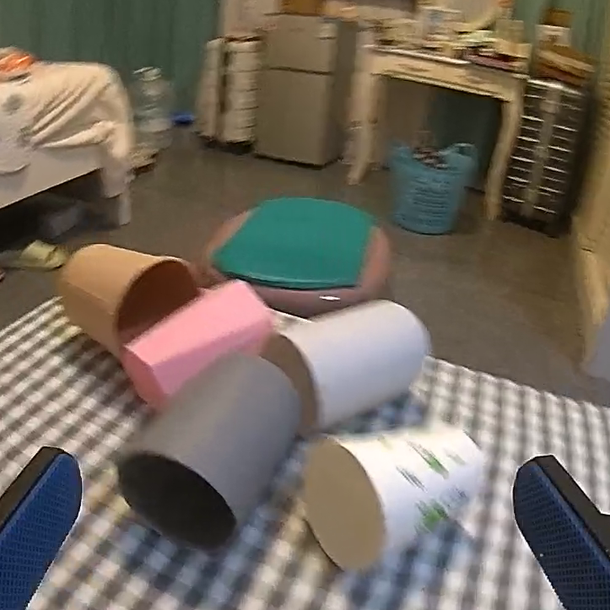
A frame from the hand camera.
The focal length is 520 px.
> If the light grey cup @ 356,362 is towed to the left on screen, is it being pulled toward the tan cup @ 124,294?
yes
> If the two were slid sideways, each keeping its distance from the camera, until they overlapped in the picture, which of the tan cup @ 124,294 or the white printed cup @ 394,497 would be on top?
the white printed cup
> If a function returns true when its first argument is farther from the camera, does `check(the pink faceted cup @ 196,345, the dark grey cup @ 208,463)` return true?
yes
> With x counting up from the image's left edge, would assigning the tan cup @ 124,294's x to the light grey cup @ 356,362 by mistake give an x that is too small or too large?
too small
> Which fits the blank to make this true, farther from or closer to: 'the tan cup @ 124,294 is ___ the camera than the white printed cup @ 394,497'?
farther from
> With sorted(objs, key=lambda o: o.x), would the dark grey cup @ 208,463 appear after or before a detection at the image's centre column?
before
